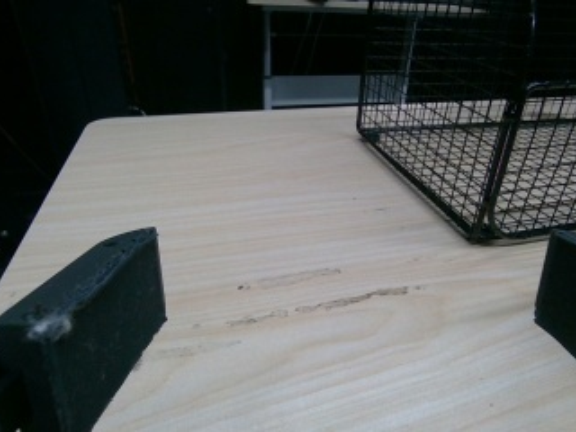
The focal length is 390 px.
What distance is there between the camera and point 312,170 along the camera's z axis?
334 millimetres

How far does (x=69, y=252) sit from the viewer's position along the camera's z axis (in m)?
0.235

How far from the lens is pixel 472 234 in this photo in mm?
235

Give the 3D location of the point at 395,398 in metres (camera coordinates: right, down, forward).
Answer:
(0.042, 0.072, 0.151)

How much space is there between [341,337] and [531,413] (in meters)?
0.081

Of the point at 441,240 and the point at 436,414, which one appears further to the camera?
the point at 441,240

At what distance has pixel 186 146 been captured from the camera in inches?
14.72

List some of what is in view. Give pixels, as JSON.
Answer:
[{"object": "basket", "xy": [528, 135]}]

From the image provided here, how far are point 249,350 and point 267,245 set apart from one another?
0.258 ft

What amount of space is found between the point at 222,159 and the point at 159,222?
0.352 feet

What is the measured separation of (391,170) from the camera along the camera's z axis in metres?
0.336

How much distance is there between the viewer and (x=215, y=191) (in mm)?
298

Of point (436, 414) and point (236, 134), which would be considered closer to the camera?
point (436, 414)

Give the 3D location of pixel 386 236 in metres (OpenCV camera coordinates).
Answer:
(0.064, 0.013, 0.249)

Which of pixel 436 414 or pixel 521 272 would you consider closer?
pixel 436 414

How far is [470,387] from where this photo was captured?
154 millimetres

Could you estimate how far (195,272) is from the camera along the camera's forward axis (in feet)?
0.715

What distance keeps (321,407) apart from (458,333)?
7.6 centimetres
